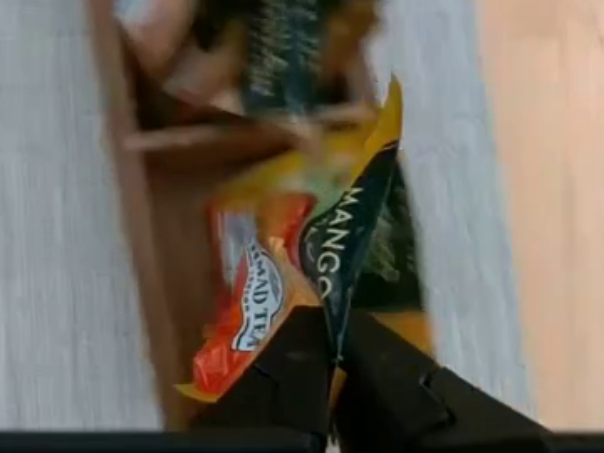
pixel 101,317 or pixel 302,297 nearer camera ... pixel 302,297
pixel 108,368 vs pixel 442,411 closest ... pixel 442,411
distance between pixel 302,297 and pixel 101,317 (metres) ... 0.11
lens-to-pixel 299,410 distance (metres) ... 0.06
pixel 259,24 distance from viewpoint (metres) ... 0.16
measured depth of pixel 470,322 (metres) ... 0.22
pixel 470,322 → pixel 259,24 length (metres) ... 0.14
